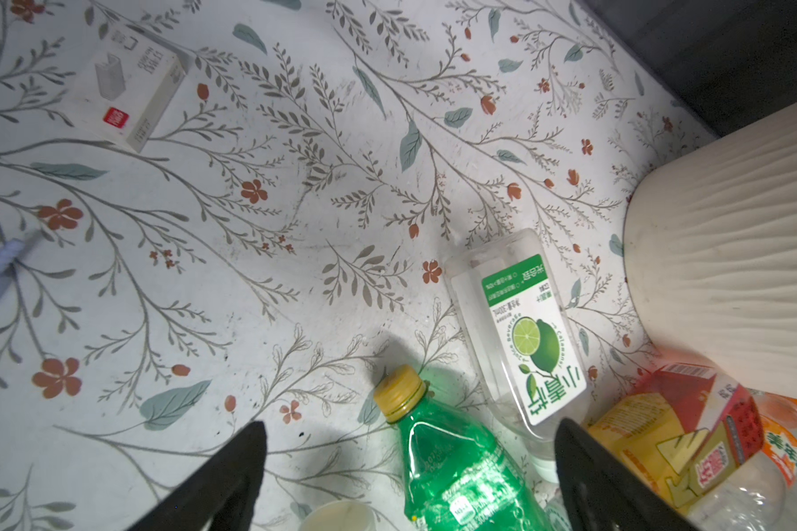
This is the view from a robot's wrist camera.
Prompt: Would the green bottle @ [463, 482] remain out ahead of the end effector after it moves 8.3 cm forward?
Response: Nope

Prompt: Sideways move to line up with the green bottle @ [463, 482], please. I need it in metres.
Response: 0.032 m right

